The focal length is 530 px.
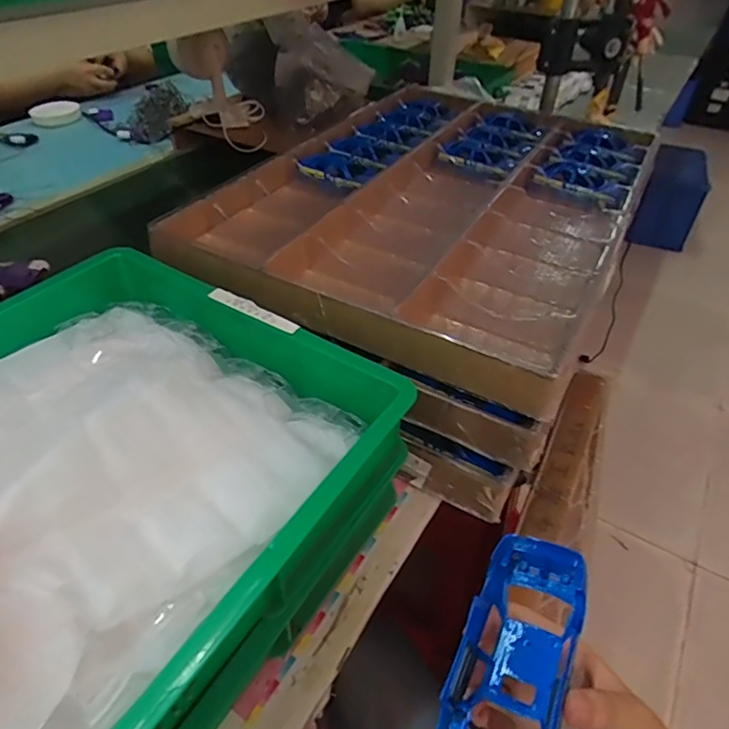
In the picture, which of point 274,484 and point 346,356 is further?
point 346,356

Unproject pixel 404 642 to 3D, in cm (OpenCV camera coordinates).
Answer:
(4.9, 33.9, 64.5)

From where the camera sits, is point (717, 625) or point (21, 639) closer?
point (21, 639)

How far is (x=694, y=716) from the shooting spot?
1.080 meters

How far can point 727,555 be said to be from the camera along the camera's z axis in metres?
1.308

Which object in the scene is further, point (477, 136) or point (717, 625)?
point (717, 625)

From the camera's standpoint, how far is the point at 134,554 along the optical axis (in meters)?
0.324

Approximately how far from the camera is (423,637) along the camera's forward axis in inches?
36.48

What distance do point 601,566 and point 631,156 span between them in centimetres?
95.9

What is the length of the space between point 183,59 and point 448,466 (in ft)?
3.242

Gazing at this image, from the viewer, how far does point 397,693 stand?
1.941 feet

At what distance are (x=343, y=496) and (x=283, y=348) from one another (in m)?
0.139

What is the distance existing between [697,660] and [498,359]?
1.136 meters

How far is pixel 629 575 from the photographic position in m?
1.284

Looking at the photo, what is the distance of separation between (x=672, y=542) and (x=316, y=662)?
1.259 meters

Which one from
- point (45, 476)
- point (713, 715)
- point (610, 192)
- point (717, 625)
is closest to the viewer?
point (45, 476)

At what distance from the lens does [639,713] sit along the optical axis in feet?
0.858

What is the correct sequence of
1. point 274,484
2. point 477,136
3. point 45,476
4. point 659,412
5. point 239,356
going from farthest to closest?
point 659,412 > point 477,136 > point 239,356 > point 274,484 > point 45,476

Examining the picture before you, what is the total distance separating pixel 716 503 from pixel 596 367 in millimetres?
577

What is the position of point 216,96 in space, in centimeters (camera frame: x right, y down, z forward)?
(-30.3, -54.7, 108.1)

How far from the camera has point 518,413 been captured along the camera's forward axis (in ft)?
1.508

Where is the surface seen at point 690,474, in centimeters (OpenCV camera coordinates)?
(98.7, 33.2, 160.1)

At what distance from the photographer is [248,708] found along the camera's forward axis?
38.6 centimetres
